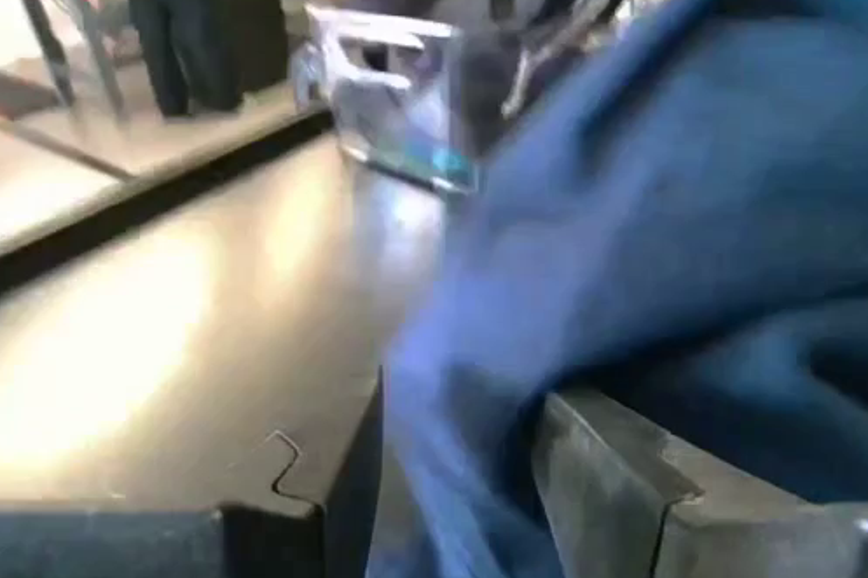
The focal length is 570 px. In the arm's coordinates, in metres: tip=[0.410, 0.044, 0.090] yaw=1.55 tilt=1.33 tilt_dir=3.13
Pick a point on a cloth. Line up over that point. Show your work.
Cloth: at (706, 255)
Where the gripper would land: (461, 392)
Error right in the image ~ 0.046 m
Error up in the image ~ 0.009 m
Image right, in the arm's axes = (cos(yaw), sin(yaw)) = (cos(1.55), sin(1.55)) = (0.021, 1.000)
Image up, in the arm's axes = (-sin(yaw), cos(yaw)) = (-1.000, 0.021)
Move = error right * image right + error up * image up = 0.046 * (0.021, 1.000) + 0.009 * (-1.000, 0.021) = (-0.008, 0.046) m
Target = tip + move = (0.410, 0.044) + (-0.008, 0.046) = (0.402, 0.090) m
Distance to move = sqrt((-0.008)**2 + 0.046**2) = 0.047 m
Lined up to begin with (within 0.02 m)? 0.047 >= 0.02, so no
